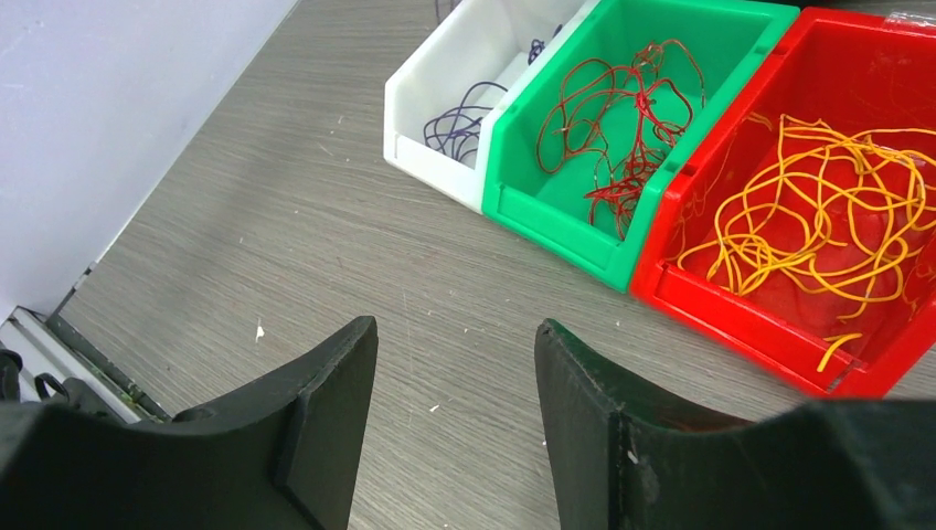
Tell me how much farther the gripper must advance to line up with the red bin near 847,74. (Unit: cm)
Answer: That'd be 17.1cm.
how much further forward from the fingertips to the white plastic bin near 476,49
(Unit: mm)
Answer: The white plastic bin near 476,49: 335mm.
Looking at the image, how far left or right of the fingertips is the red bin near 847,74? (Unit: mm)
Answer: About 219mm to the right, I think.
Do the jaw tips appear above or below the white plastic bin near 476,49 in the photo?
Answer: The jaw tips appear below the white plastic bin near 476,49 in the photo.
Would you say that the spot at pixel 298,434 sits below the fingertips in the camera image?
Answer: Yes.
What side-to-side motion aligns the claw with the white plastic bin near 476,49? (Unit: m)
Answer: Best guess: 0.016m to the right.
